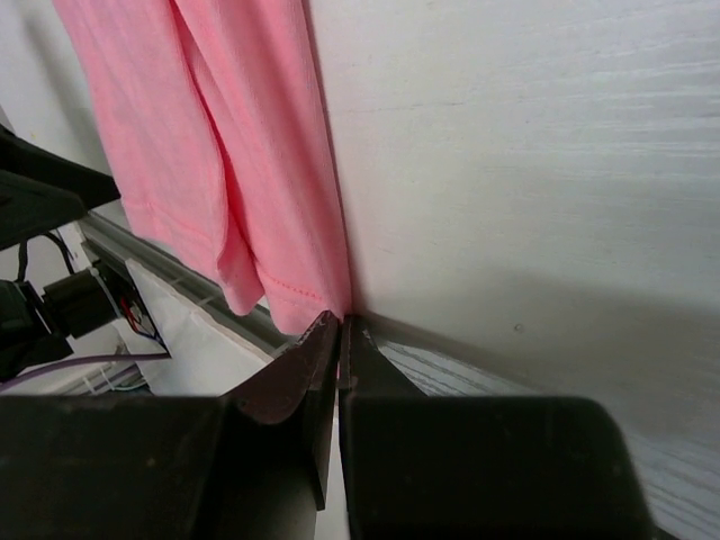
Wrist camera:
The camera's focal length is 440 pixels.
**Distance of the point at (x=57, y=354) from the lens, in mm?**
423 millimeters

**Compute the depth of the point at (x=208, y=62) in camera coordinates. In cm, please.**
12.6 centimeters

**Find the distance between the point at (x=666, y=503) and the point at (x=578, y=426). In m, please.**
0.085 meters

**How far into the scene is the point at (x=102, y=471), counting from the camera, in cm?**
3.1 centimeters

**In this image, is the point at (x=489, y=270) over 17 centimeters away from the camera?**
no

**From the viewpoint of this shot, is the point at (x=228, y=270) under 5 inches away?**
no

